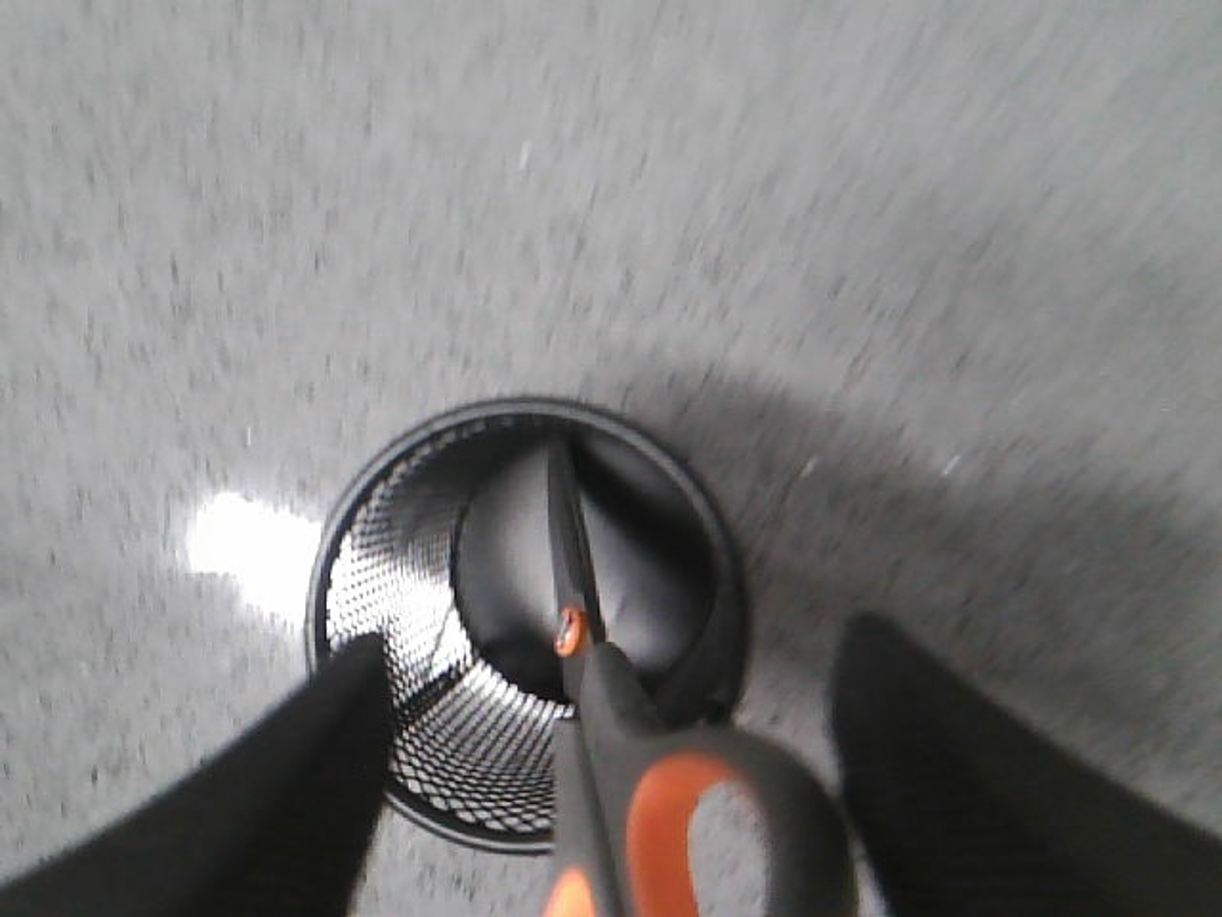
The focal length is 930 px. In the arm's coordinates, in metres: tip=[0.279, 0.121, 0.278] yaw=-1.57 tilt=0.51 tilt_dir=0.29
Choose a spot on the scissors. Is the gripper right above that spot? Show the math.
Scissors: at (634, 778)
Where the gripper would land: (623, 692)
Offset right in the image ≈ 0.005 m
Offset up in the image ≈ -0.004 m
Image right, in the arm's axes = (cos(yaw), sin(yaw)) = (cos(-1.57), sin(-1.57)) = (0.001, -1.000)
Image up, in the arm's axes = (-sin(yaw), cos(yaw)) = (1.000, 0.001)
Move = offset right × image right + offset up × image up = 0.005 × (0.001, -1.000) + (-0.004) × (1.000, 0.001) = (-0.004, -0.005) m
New position = tip + move = (0.279, 0.121) + (-0.004, -0.005) = (0.275, 0.116) m
Distance to move = √((-0.004)² + (-0.005)²) = 0.006 m
Lined up (within 0.02 m)? 0.006 < 0.02, so yes
